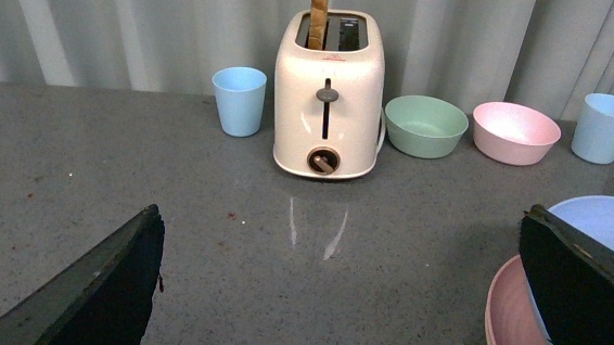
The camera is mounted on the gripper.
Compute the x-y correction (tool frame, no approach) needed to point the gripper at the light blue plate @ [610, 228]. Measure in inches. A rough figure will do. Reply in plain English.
Slide 11 inches to the right and 9 inches down.

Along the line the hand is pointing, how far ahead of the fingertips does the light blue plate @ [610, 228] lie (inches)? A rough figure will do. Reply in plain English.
9 inches along the approach axis.

